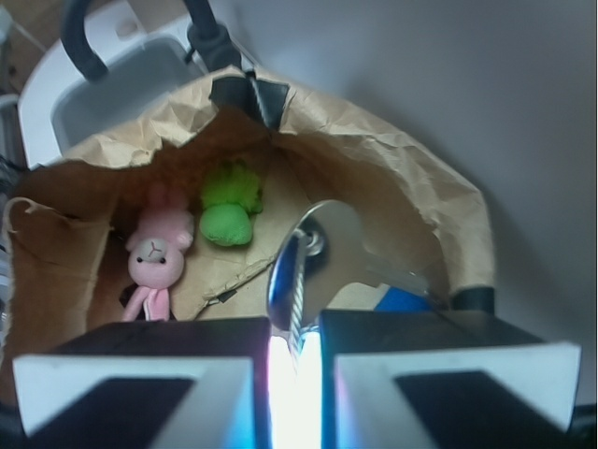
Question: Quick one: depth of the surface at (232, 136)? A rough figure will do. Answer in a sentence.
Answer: In camera coordinates, the surface at (232, 136) has a depth of 0.23 m.

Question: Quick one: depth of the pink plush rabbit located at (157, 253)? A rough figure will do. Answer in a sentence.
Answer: In camera coordinates, the pink plush rabbit located at (157, 253) has a depth of 0.21 m.

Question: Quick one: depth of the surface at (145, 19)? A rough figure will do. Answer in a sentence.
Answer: In camera coordinates, the surface at (145, 19) has a depth of 0.36 m.

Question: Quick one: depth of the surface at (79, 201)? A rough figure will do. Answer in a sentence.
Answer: In camera coordinates, the surface at (79, 201) has a depth of 0.17 m.

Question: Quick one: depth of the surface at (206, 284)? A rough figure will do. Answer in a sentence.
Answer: In camera coordinates, the surface at (206, 284) has a depth of 0.23 m.

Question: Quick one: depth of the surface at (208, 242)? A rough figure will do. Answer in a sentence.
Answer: In camera coordinates, the surface at (208, 242) has a depth of 0.24 m.

